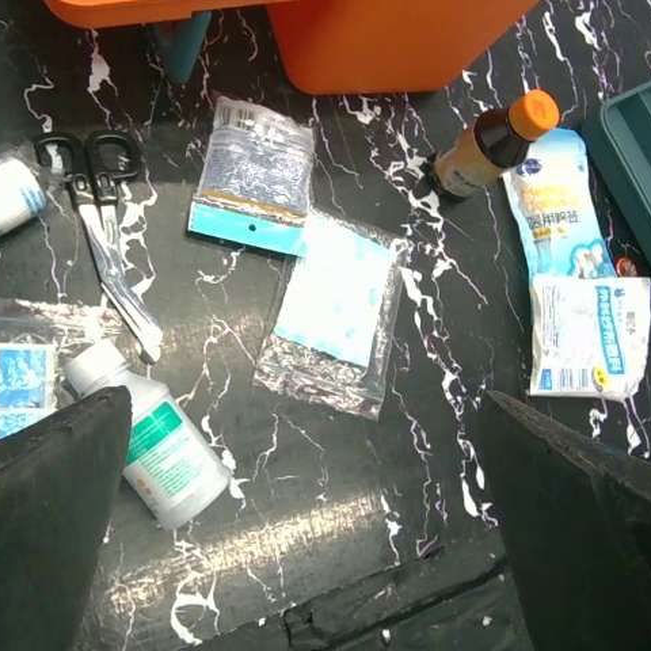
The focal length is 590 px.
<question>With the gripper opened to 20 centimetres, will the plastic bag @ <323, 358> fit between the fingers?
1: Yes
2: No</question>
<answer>1</answer>
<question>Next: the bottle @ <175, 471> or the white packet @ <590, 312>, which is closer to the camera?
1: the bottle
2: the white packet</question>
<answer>1</answer>
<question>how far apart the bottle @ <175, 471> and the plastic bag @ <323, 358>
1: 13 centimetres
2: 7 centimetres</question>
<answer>1</answer>
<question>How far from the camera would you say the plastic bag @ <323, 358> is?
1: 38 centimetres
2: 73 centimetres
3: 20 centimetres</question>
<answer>1</answer>
